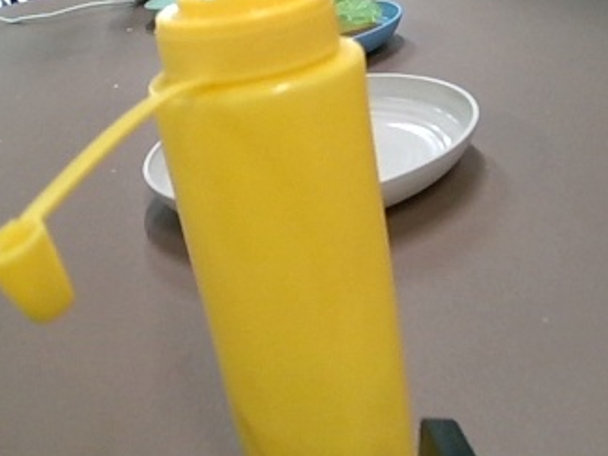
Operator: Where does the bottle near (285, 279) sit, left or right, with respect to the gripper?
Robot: right
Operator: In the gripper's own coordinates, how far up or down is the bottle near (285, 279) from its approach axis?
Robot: 3.7 centimetres up
